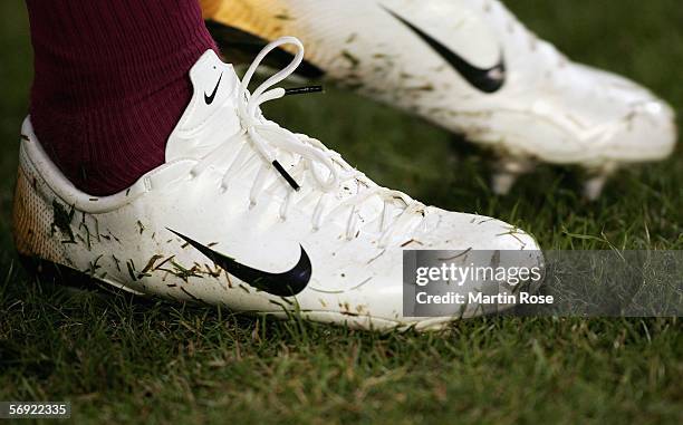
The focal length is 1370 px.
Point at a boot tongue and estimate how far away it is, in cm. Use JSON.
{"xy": [207, 110], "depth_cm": 72.3}
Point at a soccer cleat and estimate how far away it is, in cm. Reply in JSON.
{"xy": [250, 216], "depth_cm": 72.1}
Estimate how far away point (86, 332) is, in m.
0.74
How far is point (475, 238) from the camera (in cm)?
72.5
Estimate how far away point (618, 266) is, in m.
0.77
